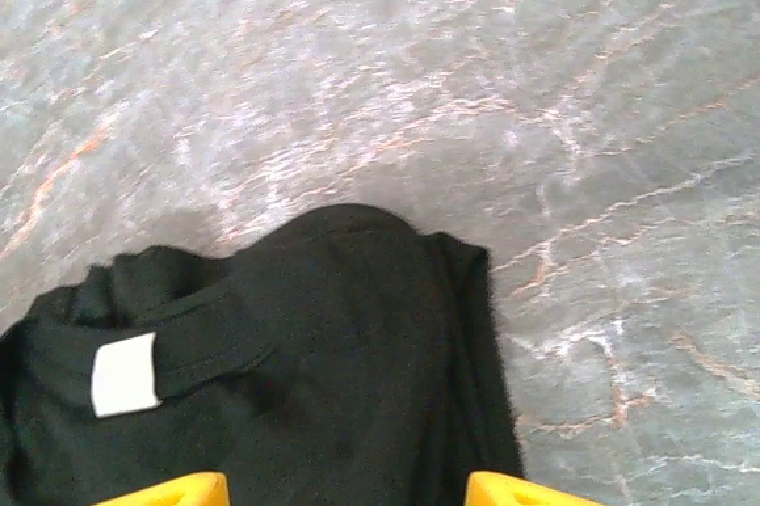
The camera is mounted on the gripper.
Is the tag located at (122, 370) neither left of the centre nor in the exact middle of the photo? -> no
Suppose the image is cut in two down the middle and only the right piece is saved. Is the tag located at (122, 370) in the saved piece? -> no
